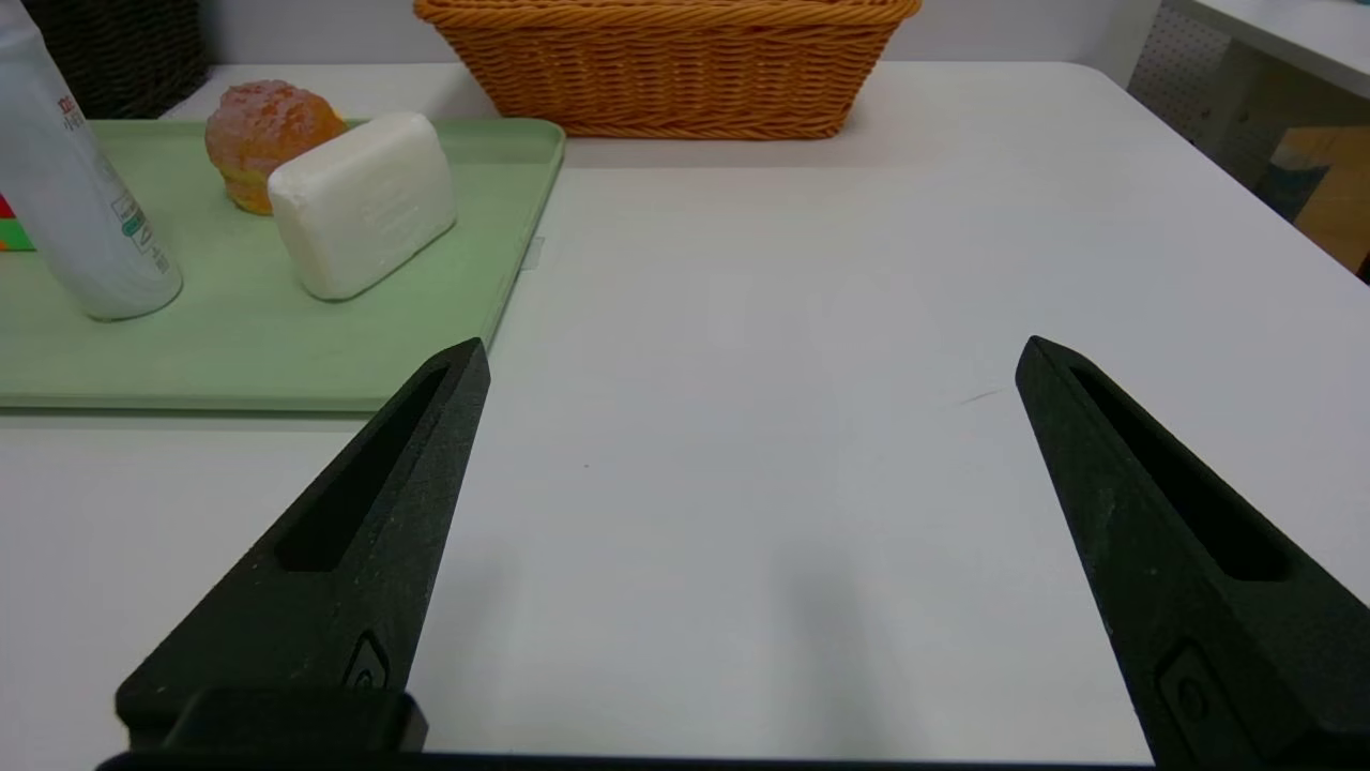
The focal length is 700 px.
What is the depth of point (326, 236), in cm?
29.5
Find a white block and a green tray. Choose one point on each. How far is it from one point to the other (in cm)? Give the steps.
White block: at (364, 201), depth ~ 30.7 cm
Green tray: at (249, 346), depth ~ 29.8 cm
Difference across the image ~ 7.9 cm
Depth difference = 30.7 - 29.8 = 0.9 cm
Distance = sqrt(difference across the image**2 + depth difference**2) = sqrt(7.9**2 + 0.9**2) = 8.0 cm
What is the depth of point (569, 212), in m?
0.39
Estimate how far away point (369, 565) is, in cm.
7.5
